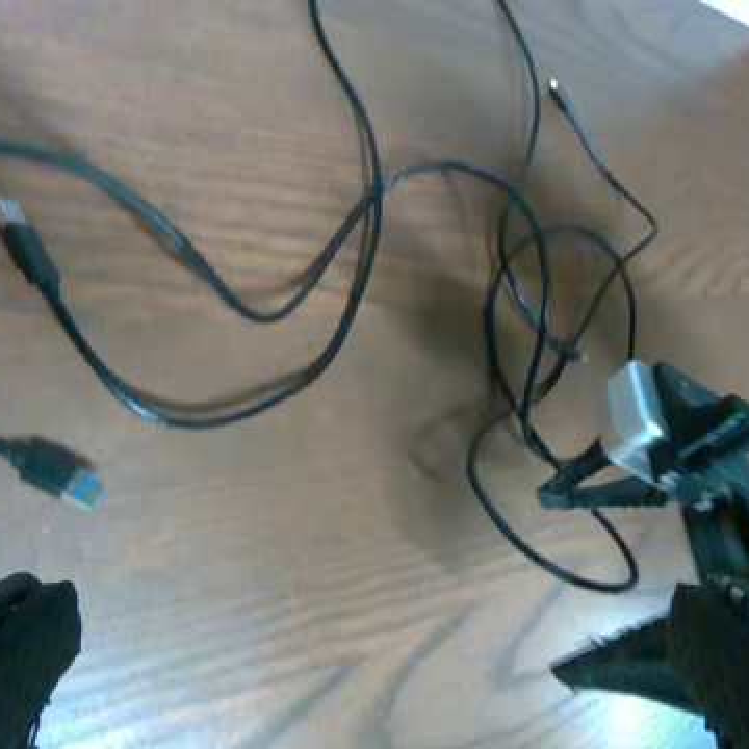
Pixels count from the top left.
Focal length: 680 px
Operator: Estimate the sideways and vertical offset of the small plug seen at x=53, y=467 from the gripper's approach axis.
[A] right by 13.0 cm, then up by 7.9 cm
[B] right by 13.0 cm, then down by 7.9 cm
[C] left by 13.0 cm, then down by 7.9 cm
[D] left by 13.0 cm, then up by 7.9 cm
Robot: C
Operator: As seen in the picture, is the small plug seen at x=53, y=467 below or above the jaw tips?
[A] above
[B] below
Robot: A
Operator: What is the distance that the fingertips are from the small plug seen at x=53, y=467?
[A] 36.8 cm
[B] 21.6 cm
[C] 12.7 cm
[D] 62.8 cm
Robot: B
